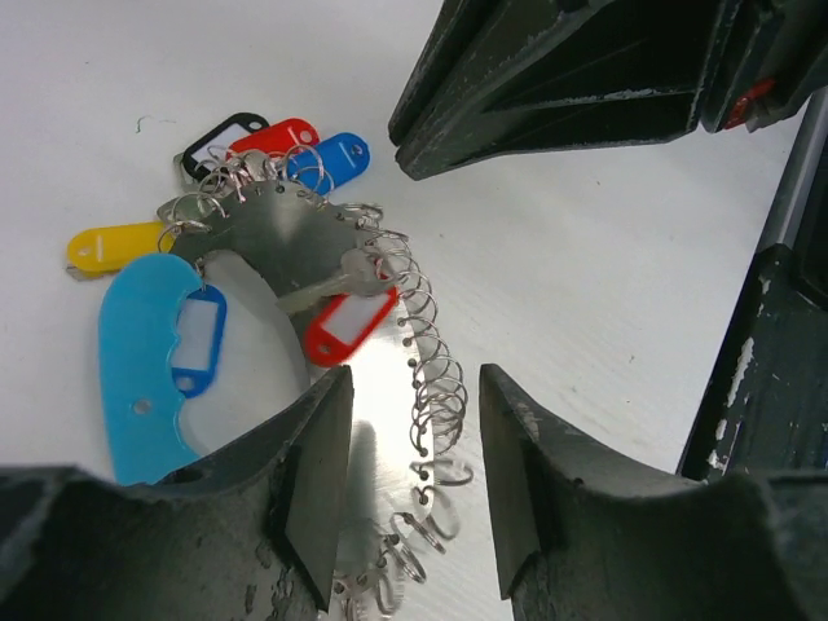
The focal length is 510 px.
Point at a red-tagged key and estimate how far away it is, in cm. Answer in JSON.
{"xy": [334, 335], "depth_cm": 20.8}
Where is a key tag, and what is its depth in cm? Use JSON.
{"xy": [346, 155], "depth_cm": 24.7}
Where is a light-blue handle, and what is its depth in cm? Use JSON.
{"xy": [145, 296], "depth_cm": 19.7}
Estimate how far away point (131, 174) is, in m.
0.225
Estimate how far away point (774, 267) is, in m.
0.307
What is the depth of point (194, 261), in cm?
21.1
